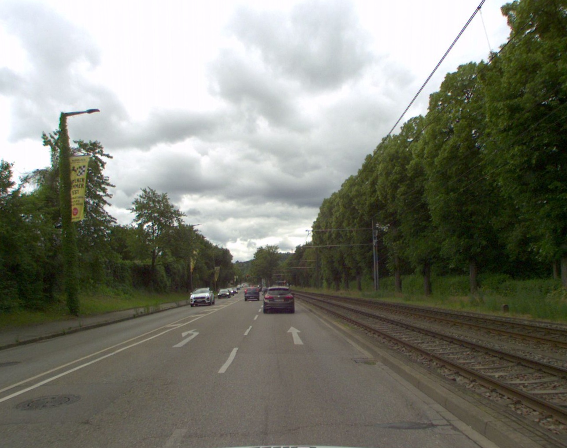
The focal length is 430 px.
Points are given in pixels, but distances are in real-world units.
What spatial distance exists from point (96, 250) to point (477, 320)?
2019 centimetres

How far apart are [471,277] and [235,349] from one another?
21.5 metres

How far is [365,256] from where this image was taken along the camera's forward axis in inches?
1977

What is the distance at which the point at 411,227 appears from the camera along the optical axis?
3500 centimetres

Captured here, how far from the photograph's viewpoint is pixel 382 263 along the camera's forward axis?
49639 millimetres

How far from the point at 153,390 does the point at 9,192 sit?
16.2 meters

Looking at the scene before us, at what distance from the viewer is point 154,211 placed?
158 ft

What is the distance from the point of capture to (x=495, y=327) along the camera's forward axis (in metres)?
13.2

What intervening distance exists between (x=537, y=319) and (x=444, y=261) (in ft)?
62.8

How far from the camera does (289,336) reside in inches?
495

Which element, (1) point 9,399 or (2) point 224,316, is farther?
(2) point 224,316

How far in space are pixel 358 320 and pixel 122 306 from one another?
20.6 m

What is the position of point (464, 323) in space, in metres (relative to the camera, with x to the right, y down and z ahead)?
(6.64, 3.63, 15.48)

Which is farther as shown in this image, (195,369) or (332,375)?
(195,369)

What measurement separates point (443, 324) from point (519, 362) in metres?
7.93

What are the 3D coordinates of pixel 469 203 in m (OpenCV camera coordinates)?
(11.45, -1.13, 26.88)

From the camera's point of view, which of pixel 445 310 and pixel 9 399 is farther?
pixel 445 310

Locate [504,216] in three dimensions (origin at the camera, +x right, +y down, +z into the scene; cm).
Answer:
(1314, -36, 2596)

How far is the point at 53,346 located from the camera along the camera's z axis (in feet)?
40.2

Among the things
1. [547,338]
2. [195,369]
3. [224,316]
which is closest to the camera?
[195,369]

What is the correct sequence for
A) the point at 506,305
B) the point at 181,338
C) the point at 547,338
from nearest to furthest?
the point at 547,338 → the point at 181,338 → the point at 506,305

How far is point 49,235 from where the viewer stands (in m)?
18.1

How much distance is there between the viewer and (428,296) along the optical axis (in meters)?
31.0
